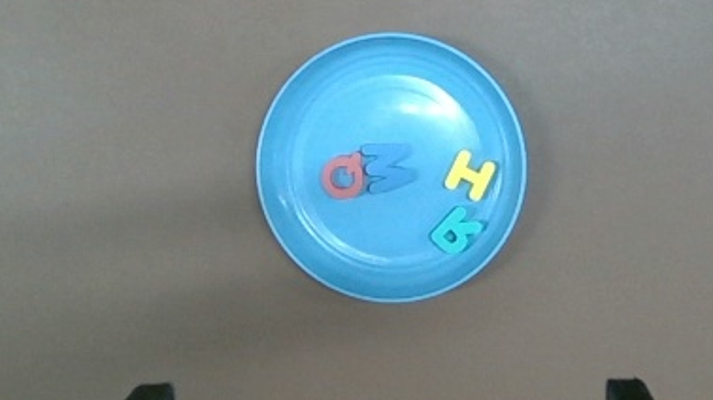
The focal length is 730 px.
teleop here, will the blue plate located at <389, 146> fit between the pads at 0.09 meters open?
Nope
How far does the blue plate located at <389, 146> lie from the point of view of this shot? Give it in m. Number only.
0.548
